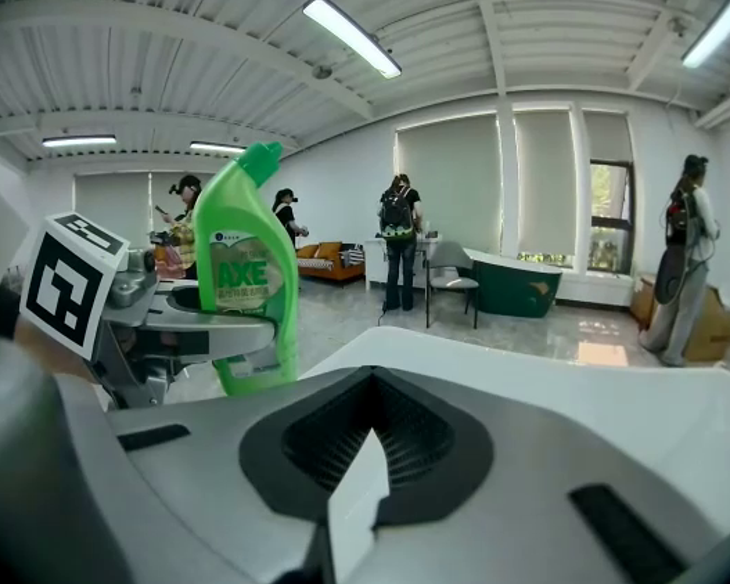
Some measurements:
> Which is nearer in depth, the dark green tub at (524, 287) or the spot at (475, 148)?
I'd say the dark green tub at (524, 287).
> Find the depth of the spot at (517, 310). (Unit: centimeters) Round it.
Around 191cm.
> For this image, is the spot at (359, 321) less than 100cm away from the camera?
No.
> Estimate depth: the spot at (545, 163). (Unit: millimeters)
The spot at (545, 163) sits about 1766mm away.
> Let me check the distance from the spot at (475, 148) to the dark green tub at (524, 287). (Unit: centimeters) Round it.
190cm or so.
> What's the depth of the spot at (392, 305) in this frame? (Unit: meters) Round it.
Roughly 2.39m from the viewpoint.
